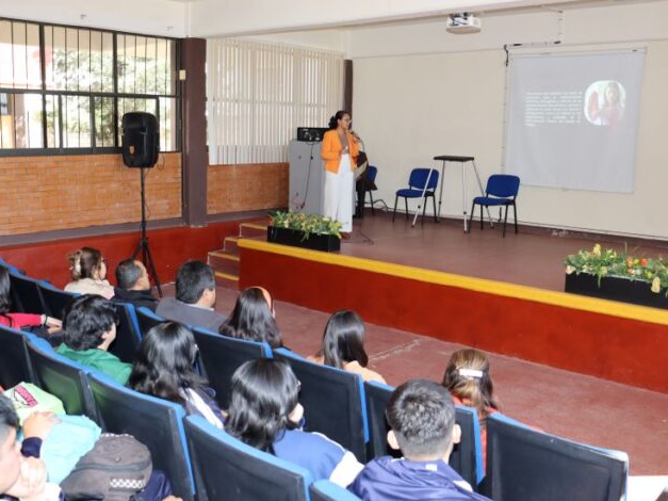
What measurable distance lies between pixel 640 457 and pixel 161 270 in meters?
6.11

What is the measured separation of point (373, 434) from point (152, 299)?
2.11 m

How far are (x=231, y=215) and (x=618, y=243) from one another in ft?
16.6

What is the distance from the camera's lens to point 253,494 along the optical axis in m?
2.14

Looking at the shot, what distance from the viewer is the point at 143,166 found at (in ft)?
26.9

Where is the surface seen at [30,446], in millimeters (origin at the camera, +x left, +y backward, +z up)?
(933, -2214, -601)

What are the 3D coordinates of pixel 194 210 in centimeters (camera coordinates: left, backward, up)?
(180, -937, 52)

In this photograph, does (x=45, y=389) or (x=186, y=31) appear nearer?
(x=45, y=389)

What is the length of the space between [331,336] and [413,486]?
1474mm

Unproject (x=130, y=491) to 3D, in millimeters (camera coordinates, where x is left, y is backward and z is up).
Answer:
(652, -2317, -773)

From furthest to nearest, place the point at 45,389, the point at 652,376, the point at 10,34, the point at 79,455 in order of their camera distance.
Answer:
1. the point at 10,34
2. the point at 652,376
3. the point at 45,389
4. the point at 79,455

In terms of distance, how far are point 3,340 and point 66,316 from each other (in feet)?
0.98

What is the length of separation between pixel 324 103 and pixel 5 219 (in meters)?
5.31

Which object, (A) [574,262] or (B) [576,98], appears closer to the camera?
(A) [574,262]

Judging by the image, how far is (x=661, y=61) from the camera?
8807 mm

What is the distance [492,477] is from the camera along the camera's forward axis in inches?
108

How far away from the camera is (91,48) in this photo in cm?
826

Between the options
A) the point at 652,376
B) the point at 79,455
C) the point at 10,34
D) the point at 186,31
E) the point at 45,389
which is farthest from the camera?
the point at 186,31

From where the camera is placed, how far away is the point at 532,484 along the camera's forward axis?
2653 millimetres

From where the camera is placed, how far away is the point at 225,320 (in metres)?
4.16

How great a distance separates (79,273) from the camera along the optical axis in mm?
5187

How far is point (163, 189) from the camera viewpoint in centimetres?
918
